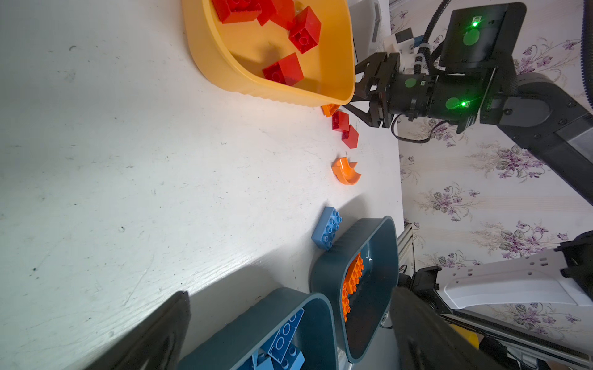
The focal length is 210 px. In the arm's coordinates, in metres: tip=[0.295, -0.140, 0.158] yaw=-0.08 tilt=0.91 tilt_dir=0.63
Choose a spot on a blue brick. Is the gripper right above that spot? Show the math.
Blue brick: at (327, 232)
Where the gripper would land: (181, 247)
Error right in the image ~ 0.222 m
Error up in the image ~ -0.009 m, ignoring height (the point only appears above the landing spot because of the viewpoint)
Image right, in the arm's axes = (cos(yaw), sin(yaw)) = (cos(-0.08), sin(-0.08)) = (0.997, -0.080)
Image up, in the arm's axes = (-sin(yaw), cos(yaw)) = (0.080, 0.997)
Move = error right * image right + error up * image up = 0.222 * (0.997, -0.080) + (-0.009) * (0.080, 0.997) = (0.221, -0.027) m
Goal = tip + move = (0.295, -0.140) + (0.221, -0.027) = (0.516, -0.167) m
Distance to move = sqrt(0.221**2 + (-0.027)**2) = 0.223 m
Lined up (within 0.02 m)? 0.223 >= 0.02, so no
